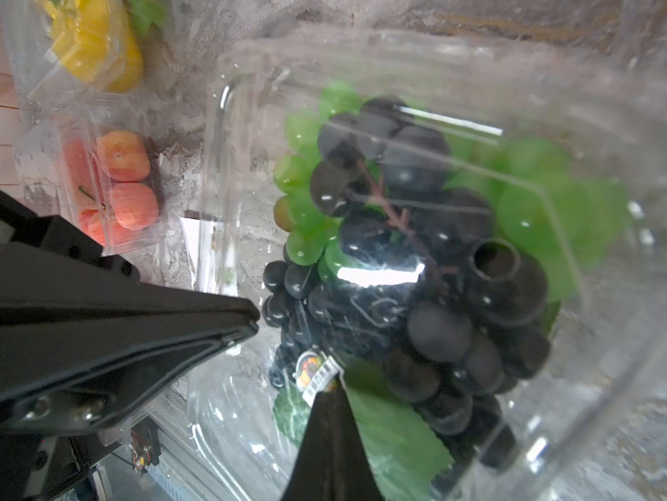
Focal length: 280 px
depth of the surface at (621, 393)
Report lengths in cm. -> 12.0
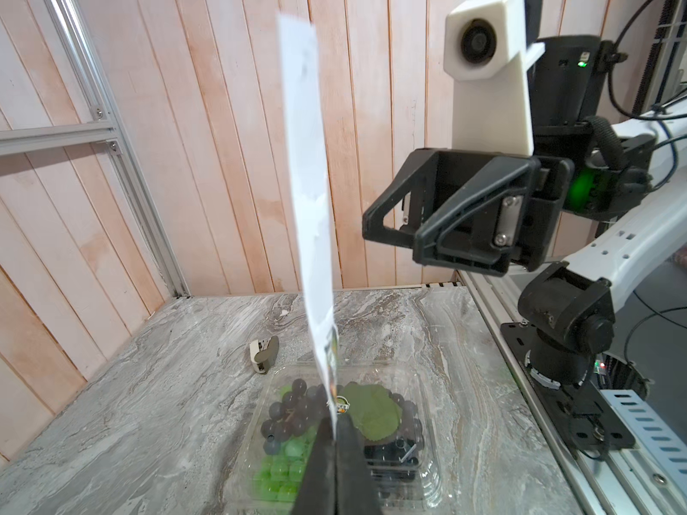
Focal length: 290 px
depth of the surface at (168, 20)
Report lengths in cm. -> 53.7
